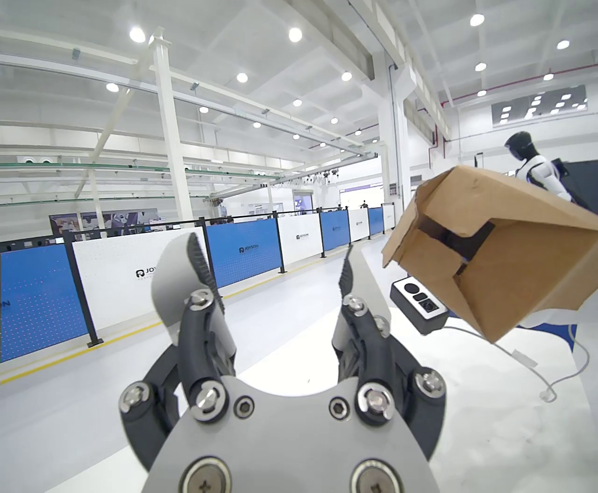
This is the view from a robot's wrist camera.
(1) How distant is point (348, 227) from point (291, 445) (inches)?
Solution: 228.7 in
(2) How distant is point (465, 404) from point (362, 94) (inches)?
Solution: 356.3 in
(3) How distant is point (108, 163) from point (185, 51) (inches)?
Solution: 151.2 in
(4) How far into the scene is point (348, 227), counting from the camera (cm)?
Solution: 564.4 cm
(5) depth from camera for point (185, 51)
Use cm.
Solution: 463.9 cm
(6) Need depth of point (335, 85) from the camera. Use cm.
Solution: 671.7 cm
